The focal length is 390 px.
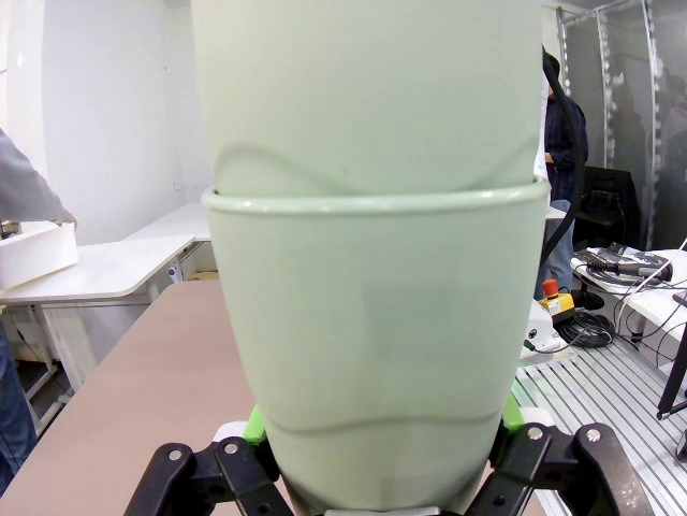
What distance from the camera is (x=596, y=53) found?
263.1 centimetres

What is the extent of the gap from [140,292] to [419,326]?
4.112 ft

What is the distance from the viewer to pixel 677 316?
634 mm

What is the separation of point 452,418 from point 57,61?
2.22 m

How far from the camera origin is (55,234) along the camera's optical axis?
111.6 cm

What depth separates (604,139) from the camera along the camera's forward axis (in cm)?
281.7

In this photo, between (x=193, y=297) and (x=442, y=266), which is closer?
(x=442, y=266)

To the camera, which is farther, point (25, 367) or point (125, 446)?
point (25, 367)

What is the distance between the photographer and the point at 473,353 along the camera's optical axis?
7.4cm

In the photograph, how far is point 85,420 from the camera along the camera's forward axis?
430mm

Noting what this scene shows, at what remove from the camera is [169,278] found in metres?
1.33

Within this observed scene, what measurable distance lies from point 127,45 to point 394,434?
9.493 ft

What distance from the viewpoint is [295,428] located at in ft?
0.28

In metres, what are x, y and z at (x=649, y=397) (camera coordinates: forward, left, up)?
(0.565, -0.603, -0.260)

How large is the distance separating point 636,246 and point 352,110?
341.1 centimetres

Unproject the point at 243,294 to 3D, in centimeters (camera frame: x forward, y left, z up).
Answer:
(7.5, 2.0, -0.6)

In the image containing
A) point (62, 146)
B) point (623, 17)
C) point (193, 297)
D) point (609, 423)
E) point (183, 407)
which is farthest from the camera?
point (623, 17)

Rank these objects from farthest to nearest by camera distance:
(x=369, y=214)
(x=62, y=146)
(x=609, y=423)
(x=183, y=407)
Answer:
(x=62, y=146)
(x=609, y=423)
(x=183, y=407)
(x=369, y=214)

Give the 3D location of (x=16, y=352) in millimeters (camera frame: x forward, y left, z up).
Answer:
(2100, 2443, -643)

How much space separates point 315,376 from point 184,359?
1.946 ft

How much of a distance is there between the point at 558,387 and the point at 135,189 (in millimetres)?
2648

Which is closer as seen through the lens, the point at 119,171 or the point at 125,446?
the point at 125,446

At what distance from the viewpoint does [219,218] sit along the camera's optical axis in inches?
2.79
